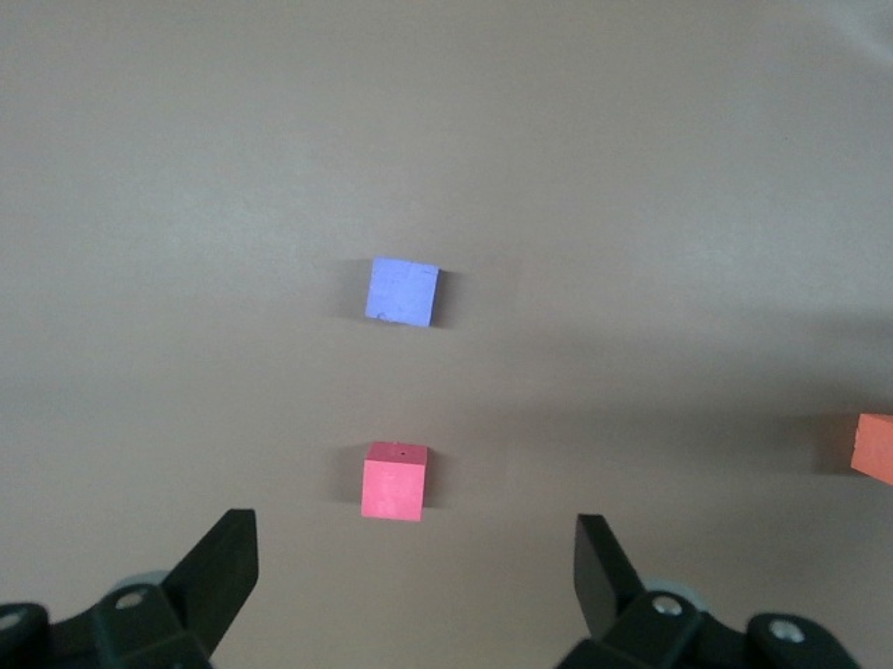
Q1. Per the end effector's camera, does it need to go up or down to point at the purple-blue cube at [401, 289]?
A1. up

Q2. So is the purple-blue cube at [401, 289] left of the fingers, or right of them?
A2. left

Q3. How much approach distance remains between the fingertips and the pinkish-red cube at [395, 466] in mm?
A3. about 359 mm

Q4. Lateral offset, tool tip to the pinkish-red cube at [395, 466] in mm?
A4. 45 mm to the left

Q5. what's the forward distance to the purple-blue cube at [401, 289] from the fingertips along the gripper's axis
Answer in mm.
A5. about 355 mm

